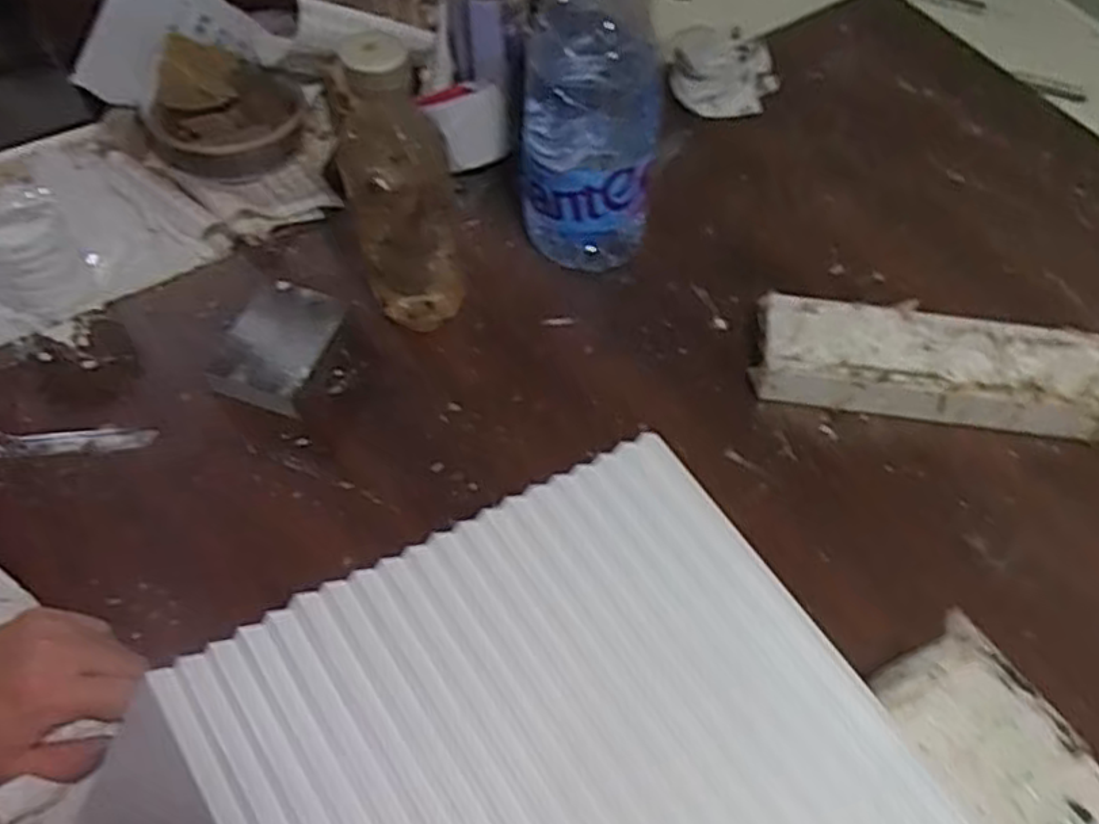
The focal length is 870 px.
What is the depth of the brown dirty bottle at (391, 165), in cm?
62.7
